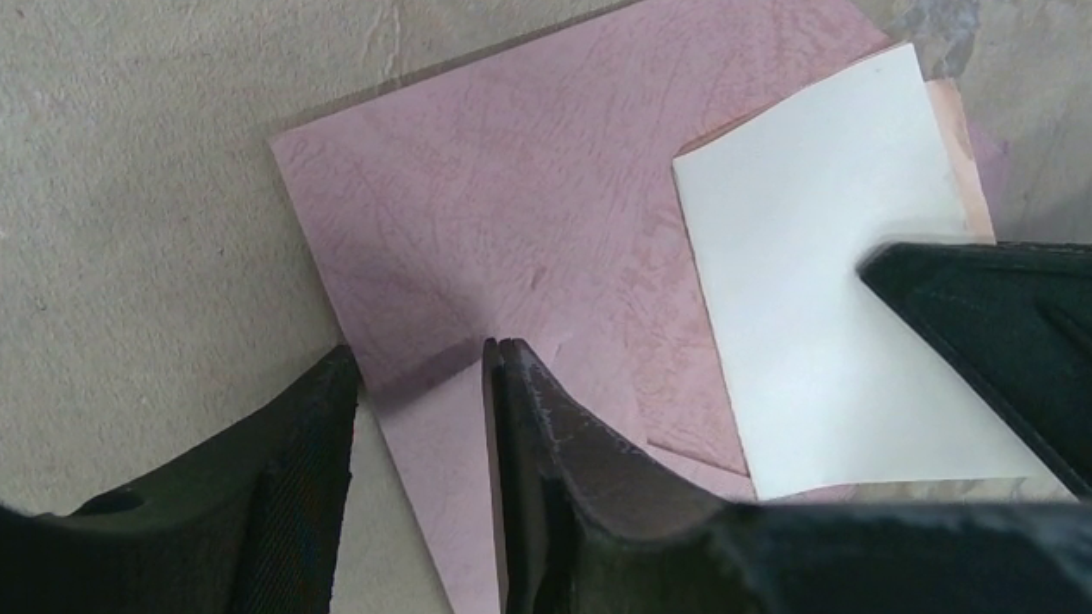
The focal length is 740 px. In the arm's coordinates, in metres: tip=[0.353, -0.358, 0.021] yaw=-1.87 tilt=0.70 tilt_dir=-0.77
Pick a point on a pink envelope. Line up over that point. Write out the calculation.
Pink envelope: at (482, 187)
Where the gripper would land: (416, 334)
Error right in the picture: about 0.013 m
Error up in the picture: about 0.031 m
Picture right, in the arm's axes = (cos(yaw), sin(yaw)) = (cos(-1.87), sin(-1.87)) = (-0.295, -0.956)
Picture up, in the arm's axes = (-sin(yaw), cos(yaw)) = (0.956, -0.295)
Move = error right * picture right + error up * picture up = 0.013 * (-0.295, -0.956) + 0.031 * (0.956, -0.295) = (0.026, -0.022) m
Goal = tip + move = (0.353, -0.358) + (0.026, -0.022) = (0.379, -0.380) m
Length of the move = sqrt(0.026^2 + (-0.022)^2) = 0.034 m
Lined up already (within 0.02 m)? 0.034 >= 0.02, so no
